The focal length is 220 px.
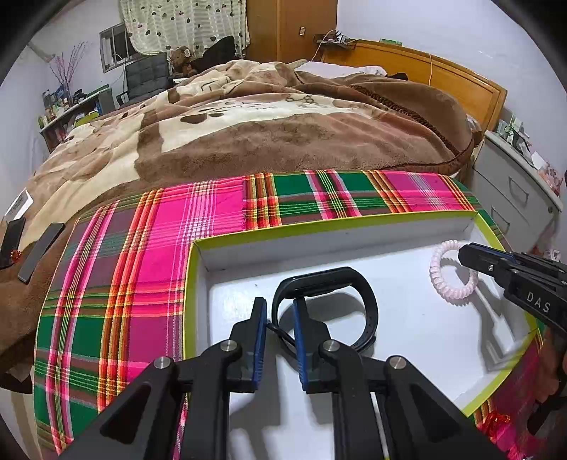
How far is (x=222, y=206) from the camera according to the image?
8.01 inches

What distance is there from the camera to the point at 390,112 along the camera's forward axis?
0.601 m

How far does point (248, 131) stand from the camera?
0.446 m

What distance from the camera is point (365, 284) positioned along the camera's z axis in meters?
0.131

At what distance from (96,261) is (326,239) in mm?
219

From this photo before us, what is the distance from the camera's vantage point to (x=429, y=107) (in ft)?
1.688

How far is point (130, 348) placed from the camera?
0.379 ft

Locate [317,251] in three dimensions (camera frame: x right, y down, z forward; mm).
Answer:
(27, 3, 160)

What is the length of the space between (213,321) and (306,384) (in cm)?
9.0

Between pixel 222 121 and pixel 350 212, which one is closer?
pixel 350 212

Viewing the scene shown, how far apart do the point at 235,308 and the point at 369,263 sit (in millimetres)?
108

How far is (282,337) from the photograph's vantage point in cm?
12.4

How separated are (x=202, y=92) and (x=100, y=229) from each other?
931 millimetres

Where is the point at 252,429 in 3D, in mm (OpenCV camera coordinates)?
(-16, 104, 91)

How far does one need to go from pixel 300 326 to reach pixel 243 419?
0.071 m

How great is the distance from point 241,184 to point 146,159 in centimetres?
32.8

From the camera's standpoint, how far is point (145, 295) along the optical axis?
5.64 inches

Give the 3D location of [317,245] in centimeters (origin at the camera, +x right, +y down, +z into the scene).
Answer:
(2.7, -0.2, 15.6)

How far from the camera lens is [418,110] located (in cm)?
54.4

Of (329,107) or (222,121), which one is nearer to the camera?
(222,121)

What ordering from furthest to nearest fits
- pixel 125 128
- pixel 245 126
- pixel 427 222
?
pixel 125 128 → pixel 245 126 → pixel 427 222

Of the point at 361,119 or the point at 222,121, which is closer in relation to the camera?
the point at 222,121

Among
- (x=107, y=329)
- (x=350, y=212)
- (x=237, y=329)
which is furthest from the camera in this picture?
(x=350, y=212)
